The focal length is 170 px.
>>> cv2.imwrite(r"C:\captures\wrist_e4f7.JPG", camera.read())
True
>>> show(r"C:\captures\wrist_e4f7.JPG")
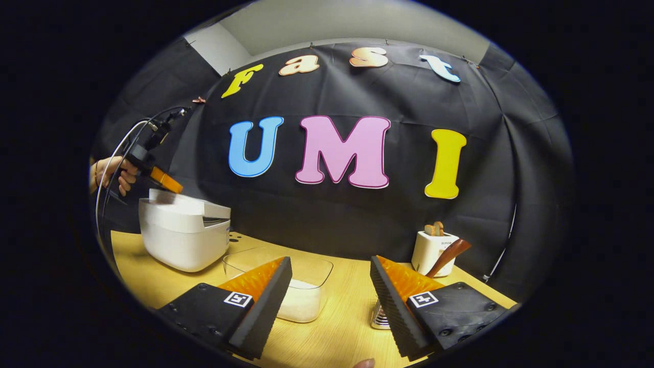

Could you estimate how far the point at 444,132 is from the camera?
Its depth is about 51.9 centimeters.
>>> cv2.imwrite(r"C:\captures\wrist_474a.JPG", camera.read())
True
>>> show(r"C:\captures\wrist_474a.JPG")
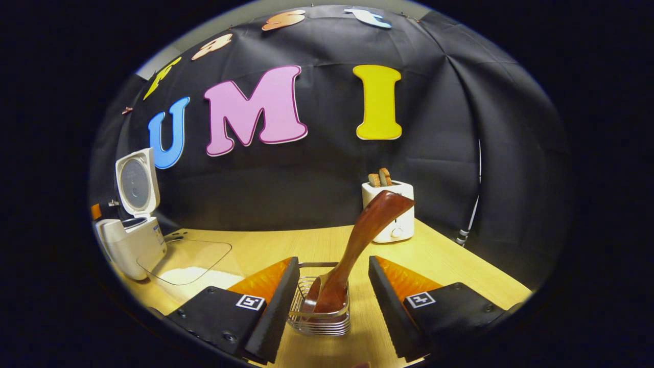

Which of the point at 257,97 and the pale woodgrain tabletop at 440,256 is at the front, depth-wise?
The pale woodgrain tabletop at 440,256.
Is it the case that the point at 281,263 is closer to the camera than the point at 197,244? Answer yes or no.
yes
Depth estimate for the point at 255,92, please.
The camera is 41.4 centimeters from the point at 255,92.
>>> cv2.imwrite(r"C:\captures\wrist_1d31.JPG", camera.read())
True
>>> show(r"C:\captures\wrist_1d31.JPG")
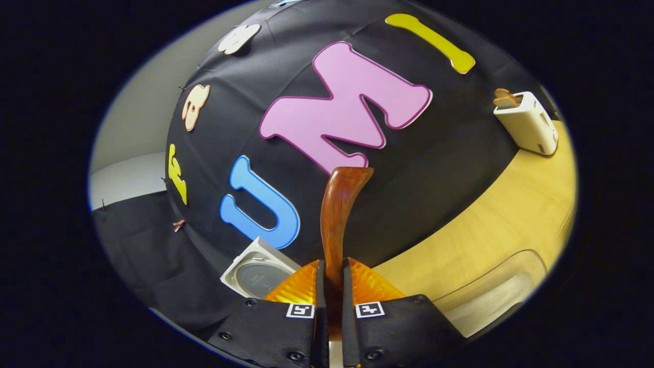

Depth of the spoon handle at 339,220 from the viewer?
That's 11.0 centimeters.
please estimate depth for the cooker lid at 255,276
Approximately 28.2 centimeters.
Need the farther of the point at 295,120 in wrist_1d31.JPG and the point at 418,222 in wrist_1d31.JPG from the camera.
I think the point at 418,222 in wrist_1d31.JPG.
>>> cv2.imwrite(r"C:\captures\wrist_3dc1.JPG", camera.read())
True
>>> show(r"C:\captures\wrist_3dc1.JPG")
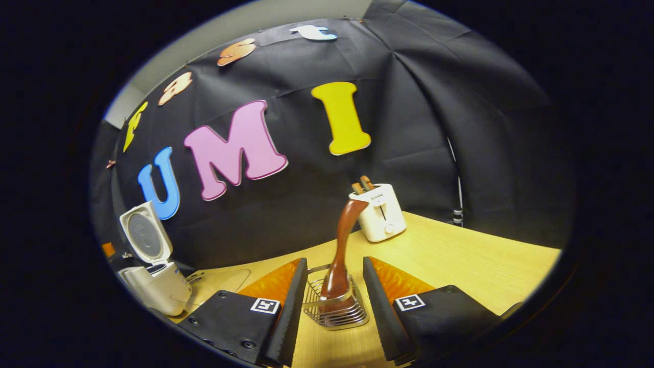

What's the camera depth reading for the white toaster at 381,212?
42.7 centimeters from the camera.
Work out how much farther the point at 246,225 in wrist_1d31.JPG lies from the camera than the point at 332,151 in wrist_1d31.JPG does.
11.4 centimeters behind.
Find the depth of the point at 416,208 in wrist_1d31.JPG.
Estimated at 40.8 centimeters.
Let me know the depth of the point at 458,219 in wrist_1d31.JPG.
Estimated at 39.5 centimeters.
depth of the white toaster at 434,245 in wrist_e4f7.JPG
Approximately 40.0 centimeters.
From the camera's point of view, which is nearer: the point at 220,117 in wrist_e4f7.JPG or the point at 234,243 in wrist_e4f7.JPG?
The nearer one is the point at 234,243 in wrist_e4f7.JPG.
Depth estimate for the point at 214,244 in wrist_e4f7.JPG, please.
That's 34.3 centimeters.
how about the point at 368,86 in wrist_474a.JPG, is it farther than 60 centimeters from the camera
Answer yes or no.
no
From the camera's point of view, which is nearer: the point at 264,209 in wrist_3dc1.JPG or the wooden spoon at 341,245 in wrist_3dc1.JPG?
the wooden spoon at 341,245 in wrist_3dc1.JPG
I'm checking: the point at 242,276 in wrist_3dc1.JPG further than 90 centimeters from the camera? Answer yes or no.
no
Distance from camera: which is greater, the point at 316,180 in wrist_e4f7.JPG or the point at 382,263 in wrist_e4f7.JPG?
The point at 316,180 in wrist_e4f7.JPG is deeper.
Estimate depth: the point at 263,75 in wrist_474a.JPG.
Around 40.0 centimeters.
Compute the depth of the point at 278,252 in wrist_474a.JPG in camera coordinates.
It's roughly 41.7 centimeters from the lens.
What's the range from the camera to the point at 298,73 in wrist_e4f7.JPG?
About 66.6 centimeters from the camera.
